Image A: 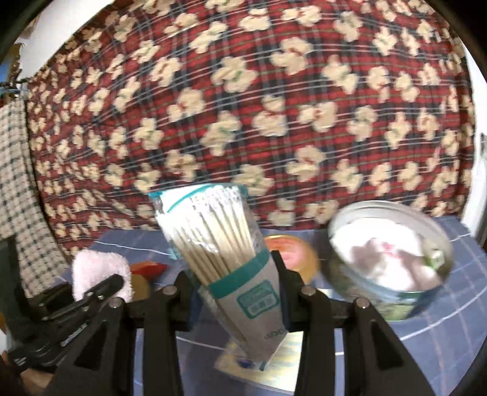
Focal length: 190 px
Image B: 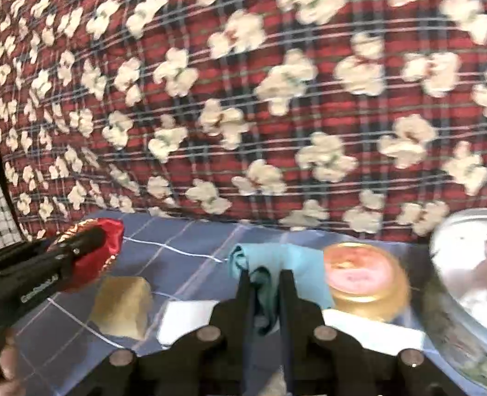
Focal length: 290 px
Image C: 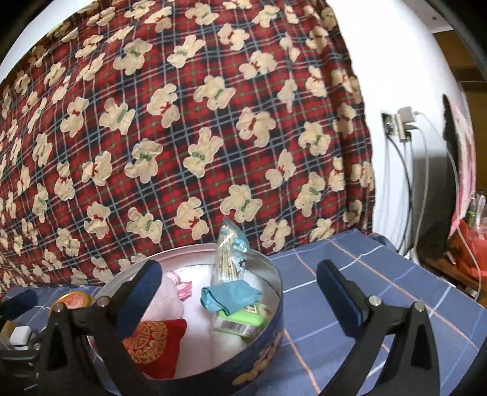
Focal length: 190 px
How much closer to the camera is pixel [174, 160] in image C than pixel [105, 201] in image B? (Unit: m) 0.313 m.
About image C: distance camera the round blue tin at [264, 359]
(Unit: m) Roughly 0.135 m.
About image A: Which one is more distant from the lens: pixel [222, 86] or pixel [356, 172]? Pixel [356, 172].
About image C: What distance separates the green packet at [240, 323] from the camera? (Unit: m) Roughly 0.164 m.
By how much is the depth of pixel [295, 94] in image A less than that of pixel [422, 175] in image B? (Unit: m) 0.051 m.
